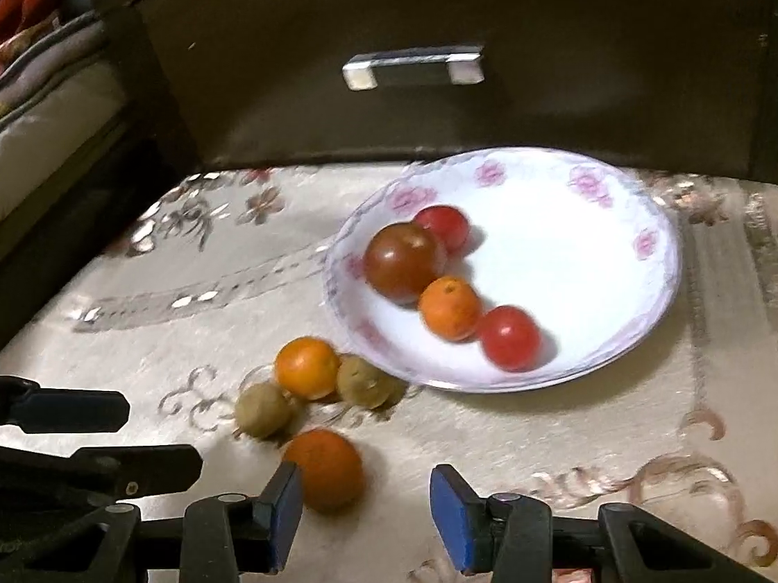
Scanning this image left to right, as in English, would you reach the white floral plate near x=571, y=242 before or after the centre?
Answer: After
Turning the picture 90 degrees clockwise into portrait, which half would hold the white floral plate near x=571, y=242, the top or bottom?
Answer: Bottom
